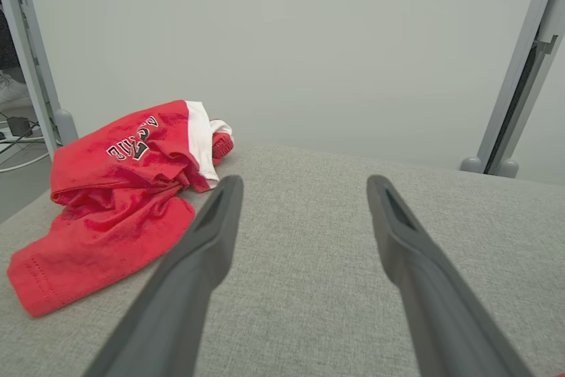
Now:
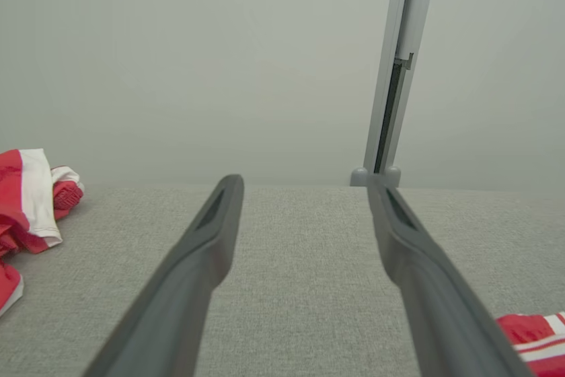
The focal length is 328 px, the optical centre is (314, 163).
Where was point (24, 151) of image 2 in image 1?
[188, 102]
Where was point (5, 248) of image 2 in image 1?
[181, 183]
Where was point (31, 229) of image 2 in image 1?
[200, 171]
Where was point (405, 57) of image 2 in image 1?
[546, 39]
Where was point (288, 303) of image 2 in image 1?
hidden
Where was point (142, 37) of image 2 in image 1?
[275, 6]
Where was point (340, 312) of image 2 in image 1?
[495, 295]
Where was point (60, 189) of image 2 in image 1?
[218, 139]
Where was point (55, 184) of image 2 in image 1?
[214, 134]
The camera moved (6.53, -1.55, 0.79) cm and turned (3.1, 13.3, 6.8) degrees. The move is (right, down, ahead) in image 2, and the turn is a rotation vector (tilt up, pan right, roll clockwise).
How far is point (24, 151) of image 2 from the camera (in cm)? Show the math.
Match in image 1: (188, 102)
Lens distortion: too large to triangulate
Depth ~ 32.6 cm
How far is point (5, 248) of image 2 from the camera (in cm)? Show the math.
Match in image 1: (181, 183)
Lens distortion: too large to triangulate
Depth ~ 25.6 cm
